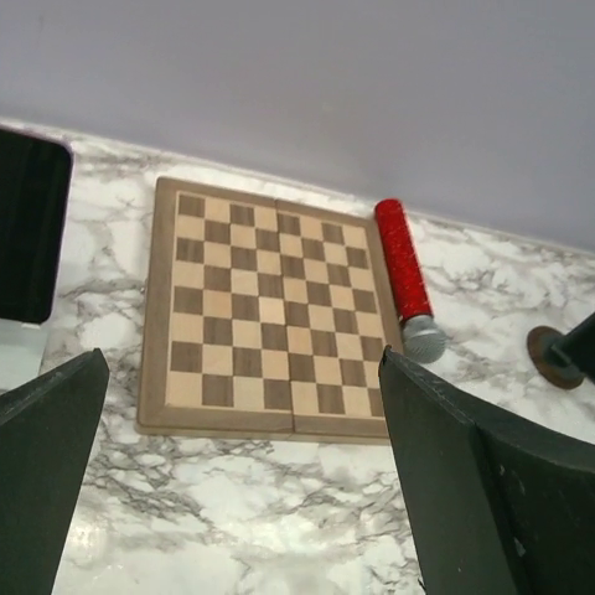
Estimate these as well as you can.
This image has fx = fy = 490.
For someone behind the camera facing the same way, is the red microphone on their left-hand side?
no

Which side edge of the image is the phone not nearer to than the red microphone, left or right?
right

Would an on-camera flash light the phone less strongly than the red microphone?
no

Under the rule 'ignore the phone unless it is the nearer of it and the red microphone to the lens', is the phone ignored?
no

Which side of centre, left or right, is the only one the phone is present in?
left

